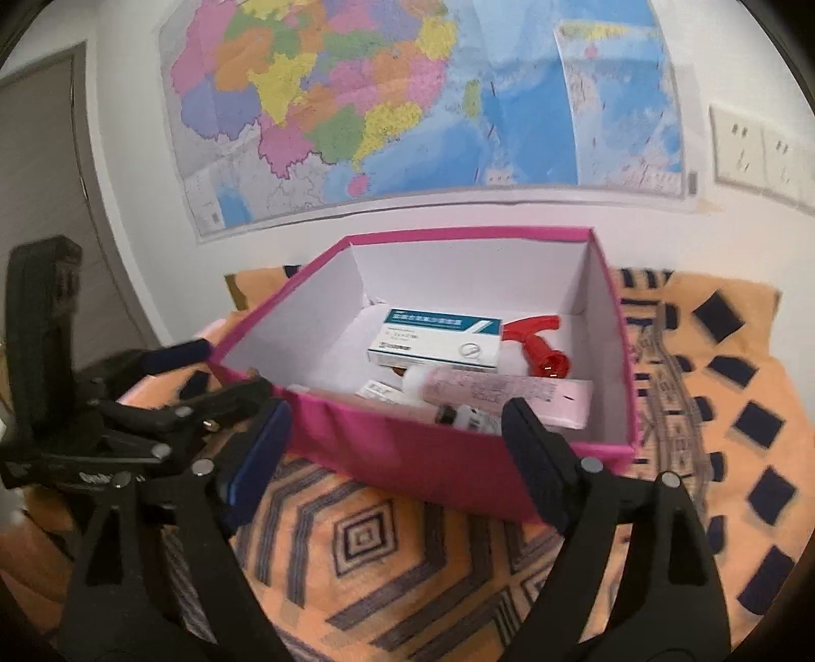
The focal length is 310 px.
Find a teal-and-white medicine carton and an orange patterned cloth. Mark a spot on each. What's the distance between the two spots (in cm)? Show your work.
Teal-and-white medicine carton: pixel (438, 339), depth ≈ 28.5 cm
Orange patterned cloth: pixel (387, 560), depth ≈ 16.0 cm
Gap across the image ≈ 14.6 cm
Depth gap = 28.5 - 16.0 = 12.5 cm
Total distance = √(gap across the image² + depth gap²) = √(14.6² + 12.5²) = 19.2 cm
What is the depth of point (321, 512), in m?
0.200
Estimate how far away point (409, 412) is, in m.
0.227
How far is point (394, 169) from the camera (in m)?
0.357
